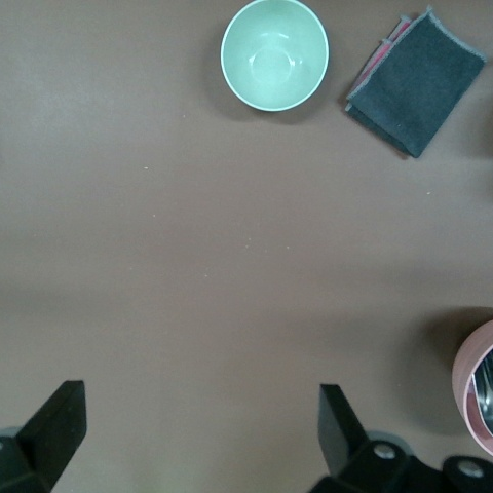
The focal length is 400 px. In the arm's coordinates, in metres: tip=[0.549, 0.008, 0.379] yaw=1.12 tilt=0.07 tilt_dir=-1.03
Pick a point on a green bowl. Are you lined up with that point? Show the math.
Green bowl: at (275, 48)
Where the gripper would land: (231, 243)
Gap right in the picture: about 0.058 m
Gap up in the picture: about 0.243 m
Picture right, in the arm's axes = (cos(yaw), sin(yaw)) = (cos(1.12), sin(1.12)) = (0.436, 0.900)
Picture up, in the arm's axes = (-sin(yaw), cos(yaw)) = (-0.900, 0.436)
Move = gap right * picture right + gap up * picture up = 0.058 * (0.436, 0.900) + 0.243 * (-0.900, 0.436) = (-0.193, 0.158) m
New position = tip + move = (0.549, 0.008) + (-0.193, 0.158) = (0.356, 0.166) m
Distance to move = sqrt((-0.193)^2 + 0.158^2) = 0.249 m
Lined up (within 0.02 m)? 0.249 >= 0.02, so no
